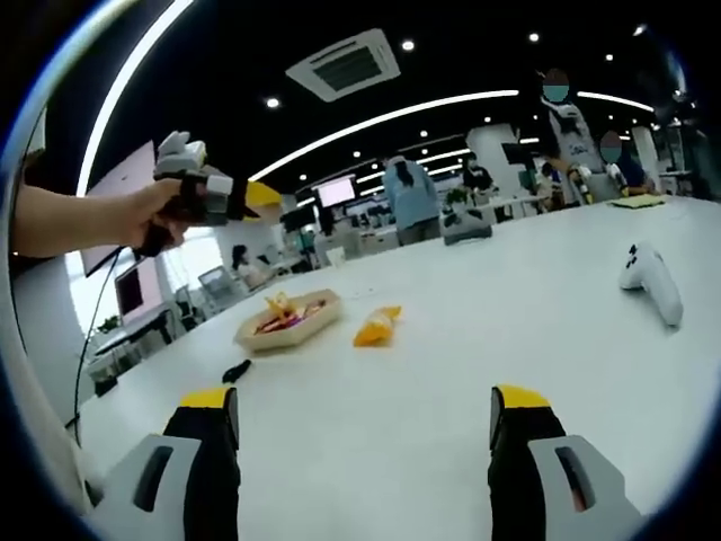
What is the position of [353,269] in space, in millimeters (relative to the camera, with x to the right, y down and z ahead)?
(-43, -34, 858)

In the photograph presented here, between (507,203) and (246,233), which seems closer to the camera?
(507,203)

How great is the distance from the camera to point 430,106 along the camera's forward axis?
2.983m

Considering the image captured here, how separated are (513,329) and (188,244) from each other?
5.079 m

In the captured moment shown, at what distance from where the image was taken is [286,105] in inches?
95.73

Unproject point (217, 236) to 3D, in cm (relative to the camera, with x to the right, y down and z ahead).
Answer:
(-314.9, -92.7, 435.3)

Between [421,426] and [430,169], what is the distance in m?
5.886

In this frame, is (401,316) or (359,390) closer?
(359,390)

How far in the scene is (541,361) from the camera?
0.141 meters

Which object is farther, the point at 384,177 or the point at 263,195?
the point at 384,177

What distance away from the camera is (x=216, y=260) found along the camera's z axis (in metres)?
4.285

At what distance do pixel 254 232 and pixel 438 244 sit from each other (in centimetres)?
518.3

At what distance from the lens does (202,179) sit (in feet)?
0.691

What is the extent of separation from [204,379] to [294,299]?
262mm

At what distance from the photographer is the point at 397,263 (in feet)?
2.387

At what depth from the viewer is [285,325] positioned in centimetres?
40.4

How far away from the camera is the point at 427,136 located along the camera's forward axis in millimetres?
4736
